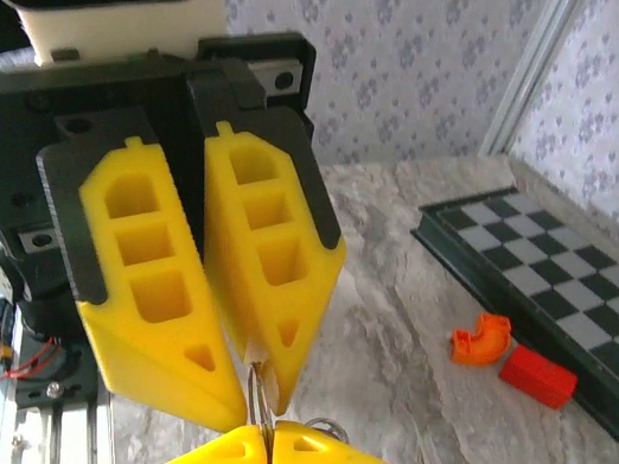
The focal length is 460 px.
[request] Should the chessboard at (572, 302) go down or up in the frame in order to reach the small red block at (537, 376)?
[reply] down
[request] is a 0.07 m opening between the fingers too small for the small red block at (537, 376)?
[reply] no
